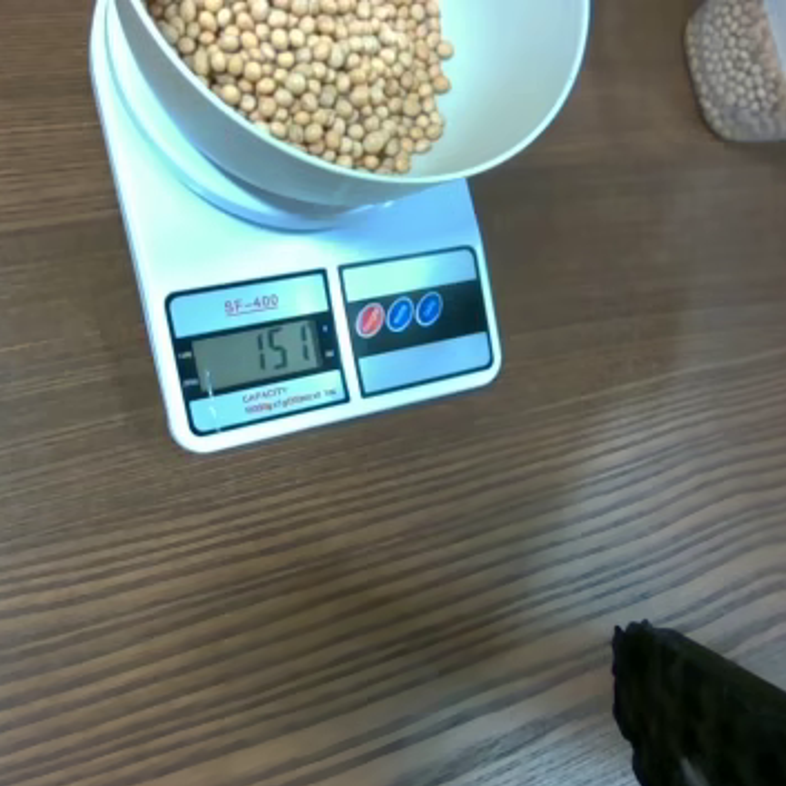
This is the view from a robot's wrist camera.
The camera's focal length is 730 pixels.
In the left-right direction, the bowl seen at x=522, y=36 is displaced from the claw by 3.3 inches right.
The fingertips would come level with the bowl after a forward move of 9.2 inches.
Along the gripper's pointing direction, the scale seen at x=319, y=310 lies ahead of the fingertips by 8.2 inches.
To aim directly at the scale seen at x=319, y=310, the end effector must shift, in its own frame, down.
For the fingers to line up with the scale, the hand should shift 0.3 inches right.
